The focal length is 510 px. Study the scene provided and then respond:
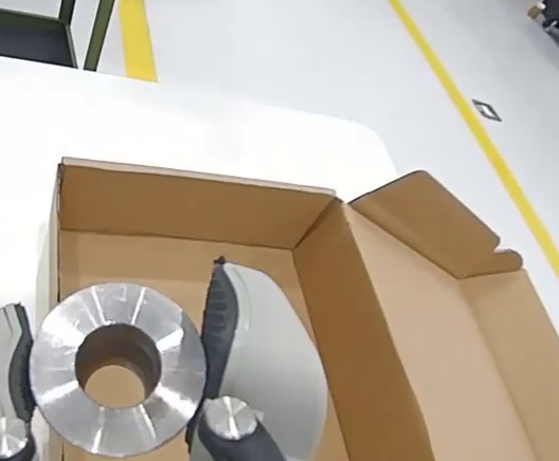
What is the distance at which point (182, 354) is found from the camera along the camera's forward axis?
107mm

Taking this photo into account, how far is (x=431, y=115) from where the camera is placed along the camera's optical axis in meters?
2.06

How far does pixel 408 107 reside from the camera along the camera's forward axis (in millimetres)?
2023

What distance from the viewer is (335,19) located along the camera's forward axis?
2211 mm

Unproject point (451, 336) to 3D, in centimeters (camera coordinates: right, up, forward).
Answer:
(13.1, -8.4, 43.0)

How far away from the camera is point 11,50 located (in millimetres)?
1156

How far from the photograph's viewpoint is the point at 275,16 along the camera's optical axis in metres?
2.03

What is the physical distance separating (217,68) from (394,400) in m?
1.50

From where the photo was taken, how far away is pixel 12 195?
355 mm

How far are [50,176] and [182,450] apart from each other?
23.6 centimetres

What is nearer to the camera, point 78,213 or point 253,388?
point 253,388

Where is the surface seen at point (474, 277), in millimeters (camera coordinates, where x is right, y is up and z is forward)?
(182, -47, 540)

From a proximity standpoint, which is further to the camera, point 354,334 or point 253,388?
point 354,334

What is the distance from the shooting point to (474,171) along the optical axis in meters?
1.95

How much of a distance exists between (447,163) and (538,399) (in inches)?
59.61

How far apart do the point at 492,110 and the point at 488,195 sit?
1.847ft

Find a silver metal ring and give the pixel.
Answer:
(118, 383)

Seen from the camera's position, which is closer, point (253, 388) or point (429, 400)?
point (253, 388)
